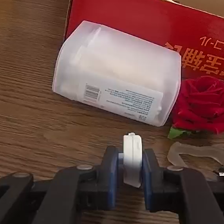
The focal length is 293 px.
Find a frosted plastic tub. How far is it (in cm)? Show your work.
Location: (115, 77)
Endpoints: (58, 53), (178, 91)
Size in pixels = sqrt((178 - 58)**2 + (91 - 53)**2) = 126 px
Real size ~ 8.3 cm
Depth = focal length * real size / size in pixels = 293 * 8.3 / 126 = 19.3 cm
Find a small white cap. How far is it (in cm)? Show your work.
Location: (132, 155)
Endpoints: (132, 132), (132, 186)
Size in pixels = 186 - 132 = 54 px
Real size ~ 2.8 cm
Depth = focal length * real size / size in pixels = 293 * 2.8 / 54 = 15.2 cm
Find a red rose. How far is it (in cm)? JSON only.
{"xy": [206, 104], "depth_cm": 20.3}
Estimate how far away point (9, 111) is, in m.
0.183
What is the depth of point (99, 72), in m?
0.188
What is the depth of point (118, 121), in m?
0.206
